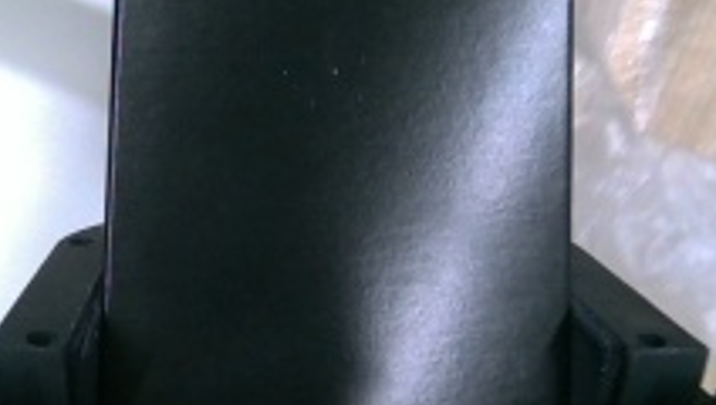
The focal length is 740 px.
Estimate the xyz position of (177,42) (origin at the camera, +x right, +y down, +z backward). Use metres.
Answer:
(-0.023, -0.020, -0.091)

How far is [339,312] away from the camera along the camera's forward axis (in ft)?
0.29

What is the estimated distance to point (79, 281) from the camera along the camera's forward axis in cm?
8.7

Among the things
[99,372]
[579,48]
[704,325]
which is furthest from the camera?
[579,48]

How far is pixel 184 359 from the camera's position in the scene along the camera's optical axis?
0.09 meters

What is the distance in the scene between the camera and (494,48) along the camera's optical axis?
0.312ft

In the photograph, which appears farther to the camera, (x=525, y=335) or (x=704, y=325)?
(x=704, y=325)

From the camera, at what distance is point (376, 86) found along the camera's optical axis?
0.09 metres

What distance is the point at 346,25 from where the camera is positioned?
94 mm

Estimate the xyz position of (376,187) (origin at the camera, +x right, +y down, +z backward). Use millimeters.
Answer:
(2, -2, -91)

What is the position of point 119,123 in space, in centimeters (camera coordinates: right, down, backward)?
(-3.0, -1.0, -8.9)

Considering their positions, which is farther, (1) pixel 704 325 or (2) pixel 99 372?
(1) pixel 704 325

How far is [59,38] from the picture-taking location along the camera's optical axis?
0.835 feet

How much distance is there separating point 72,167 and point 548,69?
233 millimetres

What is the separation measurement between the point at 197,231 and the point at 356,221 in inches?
0.76

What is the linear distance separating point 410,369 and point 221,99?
4.0 cm

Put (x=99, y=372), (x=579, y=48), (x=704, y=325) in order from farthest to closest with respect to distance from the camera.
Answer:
1. (x=579, y=48)
2. (x=704, y=325)
3. (x=99, y=372)

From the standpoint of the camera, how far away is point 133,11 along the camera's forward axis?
0.300 feet

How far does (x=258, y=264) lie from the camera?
87mm

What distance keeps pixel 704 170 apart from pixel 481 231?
0.24 meters

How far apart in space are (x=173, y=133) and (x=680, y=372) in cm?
6.3

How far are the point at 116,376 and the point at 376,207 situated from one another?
0.04 m
